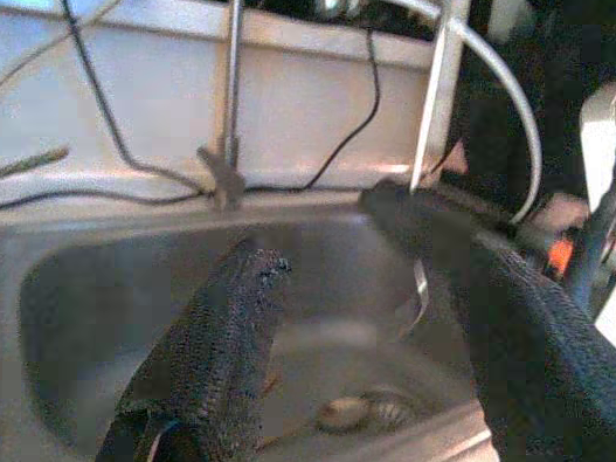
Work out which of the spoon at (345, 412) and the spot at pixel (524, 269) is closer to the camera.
spot at pixel (524, 269)

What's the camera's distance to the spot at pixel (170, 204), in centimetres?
57.5

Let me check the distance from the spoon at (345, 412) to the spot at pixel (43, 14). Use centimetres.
52.0

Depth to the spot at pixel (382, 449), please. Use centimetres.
23.7

